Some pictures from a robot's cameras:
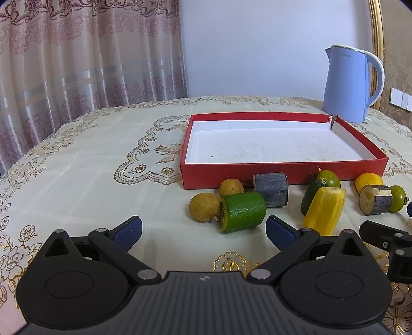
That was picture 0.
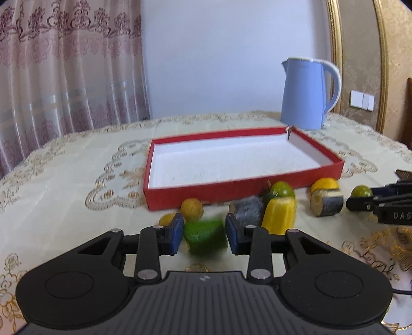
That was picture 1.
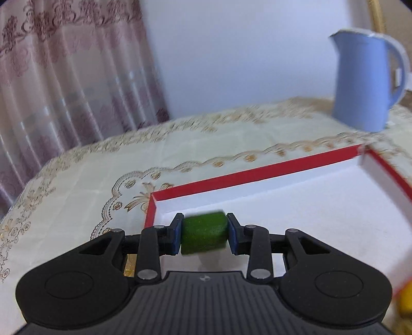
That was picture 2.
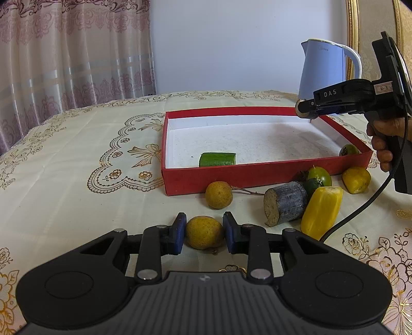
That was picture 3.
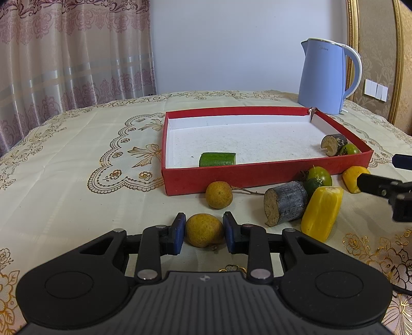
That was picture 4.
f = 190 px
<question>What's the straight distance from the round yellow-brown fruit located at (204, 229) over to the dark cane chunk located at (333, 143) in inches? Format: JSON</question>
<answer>{"value_in": 9.8}</answer>
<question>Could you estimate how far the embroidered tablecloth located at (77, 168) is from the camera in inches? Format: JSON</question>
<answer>{"value_in": 10.0}</answer>
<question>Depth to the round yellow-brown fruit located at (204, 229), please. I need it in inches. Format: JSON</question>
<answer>{"value_in": 5.1}</answer>
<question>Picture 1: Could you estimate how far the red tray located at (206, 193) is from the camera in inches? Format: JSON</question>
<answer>{"value_in": 9.2}</answer>
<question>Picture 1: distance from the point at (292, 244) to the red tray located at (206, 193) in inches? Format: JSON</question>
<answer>{"value_in": 6.3}</answer>
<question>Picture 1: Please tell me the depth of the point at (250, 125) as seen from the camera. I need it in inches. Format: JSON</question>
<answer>{"value_in": 22.6}</answer>
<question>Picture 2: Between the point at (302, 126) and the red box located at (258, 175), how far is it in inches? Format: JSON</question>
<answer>{"value_in": 9.2}</answer>
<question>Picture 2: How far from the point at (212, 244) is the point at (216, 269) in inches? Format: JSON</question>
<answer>{"value_in": 2.3}</answer>
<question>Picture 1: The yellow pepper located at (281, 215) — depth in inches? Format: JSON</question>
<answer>{"value_in": 6.7}</answer>
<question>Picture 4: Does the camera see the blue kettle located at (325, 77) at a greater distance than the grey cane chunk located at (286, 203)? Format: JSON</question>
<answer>{"value": true}</answer>
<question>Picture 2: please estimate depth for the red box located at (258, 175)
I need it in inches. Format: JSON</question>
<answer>{"value_in": 9.1}</answer>
